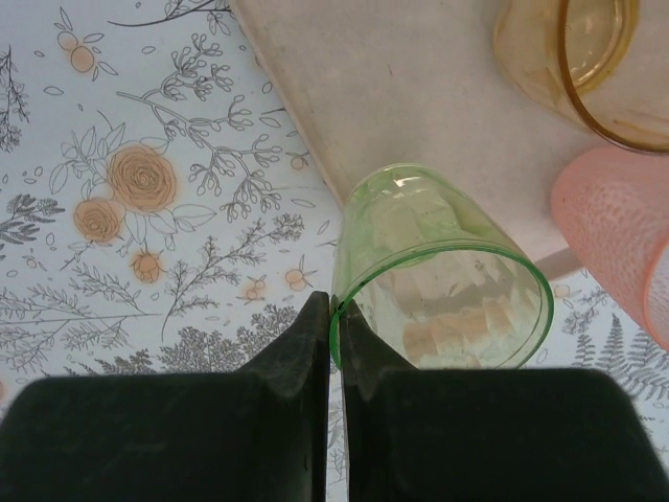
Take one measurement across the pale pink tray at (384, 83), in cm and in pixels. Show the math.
Real size ≈ 17.8 cm
Edge pixels: (252, 43), (574, 157)
Size in pixels = √((574 - 252)² + (157 - 43)²) = 342 px
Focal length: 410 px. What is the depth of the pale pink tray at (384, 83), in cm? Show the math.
Depth = focal length × real size / size in pixels = 410 × 17.8 / 342 = 21.3 cm
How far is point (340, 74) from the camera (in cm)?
20.5
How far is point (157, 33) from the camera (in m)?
0.202
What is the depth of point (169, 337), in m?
0.277
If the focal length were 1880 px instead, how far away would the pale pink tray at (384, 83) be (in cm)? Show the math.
Depth = focal length × real size / size in pixels = 1880 × 17.8 / 342 = 97.8 cm
